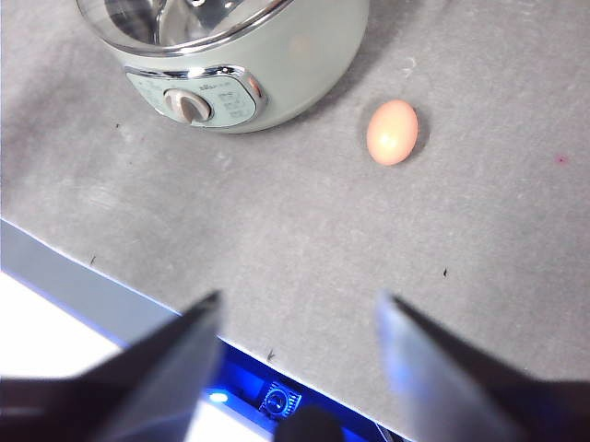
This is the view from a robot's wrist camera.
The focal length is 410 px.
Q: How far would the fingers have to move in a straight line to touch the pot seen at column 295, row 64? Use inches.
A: 10.1
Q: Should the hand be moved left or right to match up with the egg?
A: right
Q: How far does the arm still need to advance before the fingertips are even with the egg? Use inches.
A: 9.4
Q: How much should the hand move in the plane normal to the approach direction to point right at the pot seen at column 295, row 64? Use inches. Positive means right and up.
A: -0.2, 2.7
